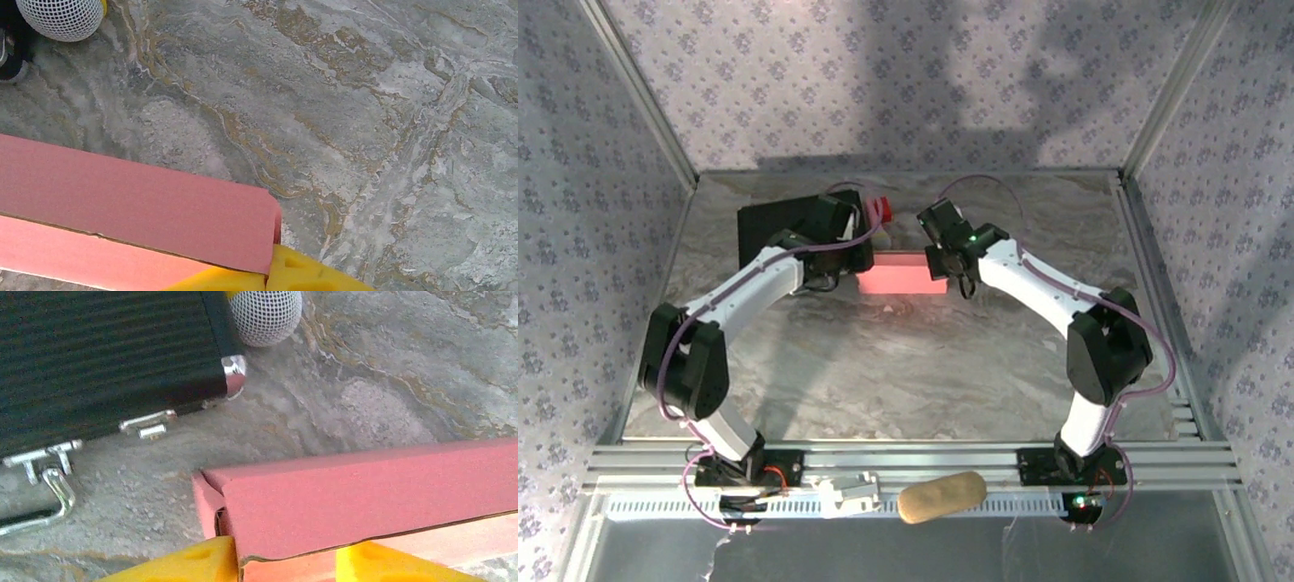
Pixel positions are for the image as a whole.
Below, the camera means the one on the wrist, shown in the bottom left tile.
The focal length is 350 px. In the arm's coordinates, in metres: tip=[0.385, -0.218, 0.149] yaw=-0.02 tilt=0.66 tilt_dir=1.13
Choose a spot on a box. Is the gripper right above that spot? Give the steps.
Box: at (391, 495)
Going straight down, the gripper lands at: (284, 557)
Error right in the picture: about 0.036 m
Error up in the picture: about 0.016 m
Picture right, in the arm's axes = (cos(yaw), sin(yaw)) = (cos(-0.02), sin(-0.02)) = (1.000, -0.020)
Picture up, in the arm's axes = (-sin(yaw), cos(yaw)) = (0.020, 1.000)
Move = error right * picture right + error up * picture up = 0.036 * (1.000, -0.020) + 0.016 * (0.020, 1.000) = (0.036, 0.015) m
Goal = tip + move = (0.385, -0.218) + (0.036, 0.015) = (0.421, -0.203) m
Length of the move = sqrt(0.036^2 + 0.015^2) = 0.039 m
Lined up (within 0.02 m)? 0.039 >= 0.02, so no
